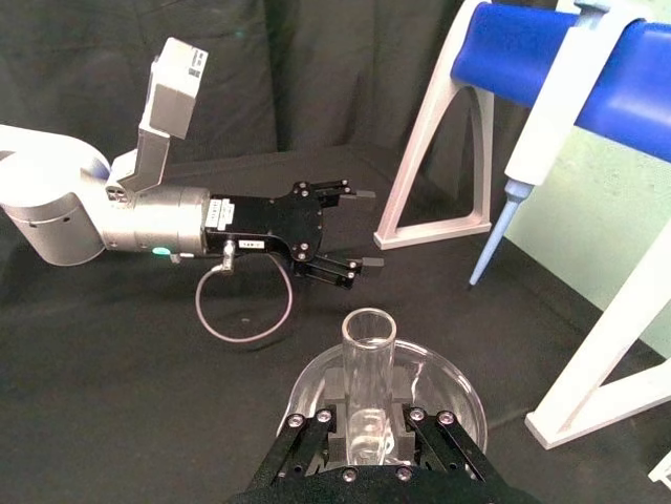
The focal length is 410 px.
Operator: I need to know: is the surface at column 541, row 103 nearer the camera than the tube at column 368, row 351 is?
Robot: No
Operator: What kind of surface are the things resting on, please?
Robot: They are resting on a surface covered in black cloth or a similar dark material.
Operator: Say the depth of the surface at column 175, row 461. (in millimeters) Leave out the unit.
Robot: 294
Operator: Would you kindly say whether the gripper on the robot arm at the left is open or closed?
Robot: It is open.
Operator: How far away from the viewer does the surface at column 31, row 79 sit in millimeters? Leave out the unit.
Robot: 594
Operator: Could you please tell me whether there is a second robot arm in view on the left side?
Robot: Yes, a silver and white robot arm with a black gripper is on the left.
